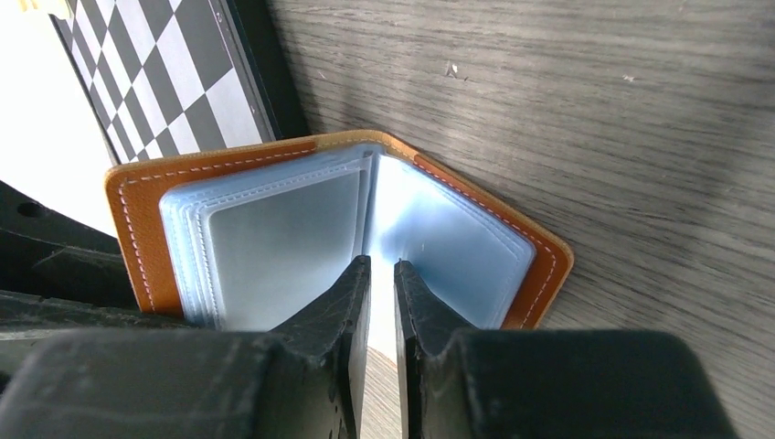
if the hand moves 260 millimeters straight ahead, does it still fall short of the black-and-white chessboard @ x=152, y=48 No
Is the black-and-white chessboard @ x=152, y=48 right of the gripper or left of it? Left
